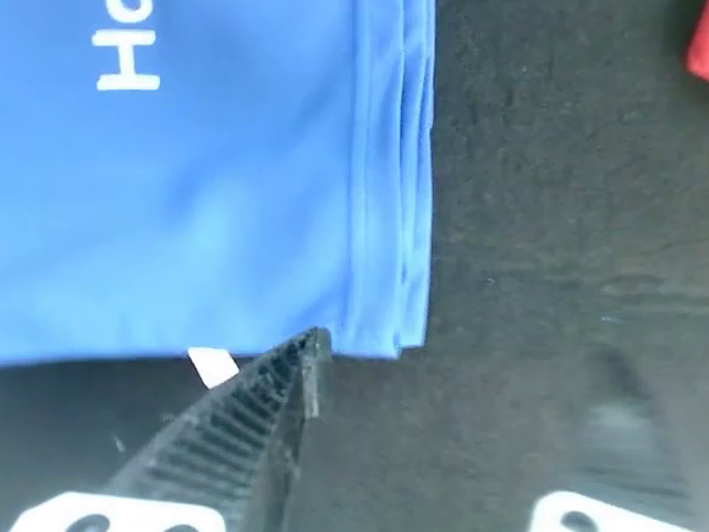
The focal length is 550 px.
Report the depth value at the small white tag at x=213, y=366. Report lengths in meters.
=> 0.206 m
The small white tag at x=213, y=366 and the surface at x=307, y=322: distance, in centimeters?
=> 4.2 cm
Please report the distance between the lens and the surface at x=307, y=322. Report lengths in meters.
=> 0.193 m
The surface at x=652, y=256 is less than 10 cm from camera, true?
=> no
